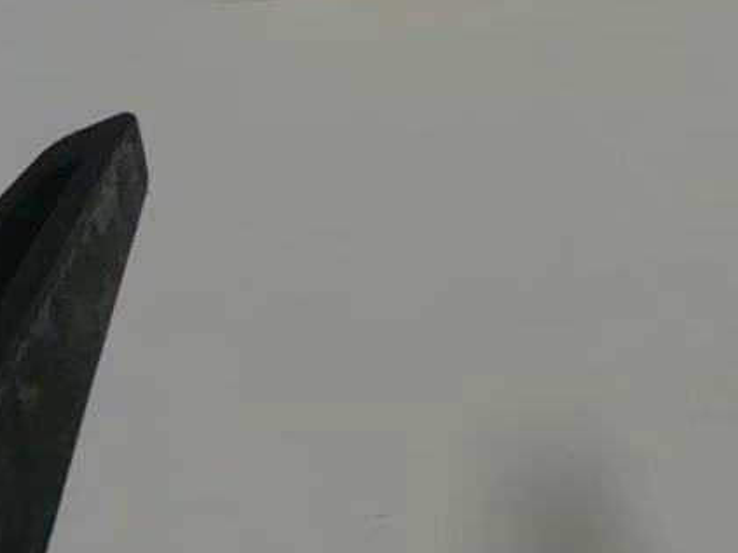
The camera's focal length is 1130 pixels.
Of the surface at [86, 211] and the surface at [341, 358], the one sitting further away is the surface at [341, 358].
The estimated depth of the surface at [717, 423] from the camera is 20.8 cm.
The depth at the surface at [703, 246] is 23.9 cm.
The surface at [435, 407] appears at a camera distance of 21.9 cm.
